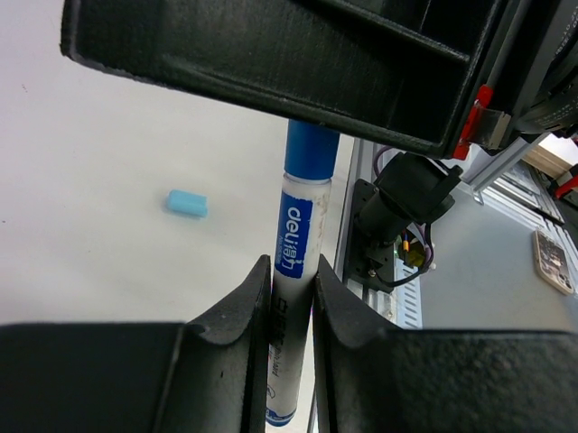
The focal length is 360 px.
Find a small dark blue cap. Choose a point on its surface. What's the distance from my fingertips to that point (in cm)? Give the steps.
Where the fingertips would meet: pixel (290, 262), depth ~ 14.9 cm
Small dark blue cap: pixel (312, 143), depth ~ 9.5 cm
Ahead = object depth - fingertip depth = 9.5 - 14.9 = -5.4 cm
Right of the fingertips ~ 0.6 cm
Down from the fingertips ~ -3.8 cm
Straight-line distance = sqrt(ahead**2 + right**2 + down**2) = sqrt((-5.4)**2 + 0.6**2 + (-3.8)**2) = 6.6 cm
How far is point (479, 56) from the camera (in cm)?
8.3
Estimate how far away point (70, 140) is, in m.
0.389
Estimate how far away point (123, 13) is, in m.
0.053
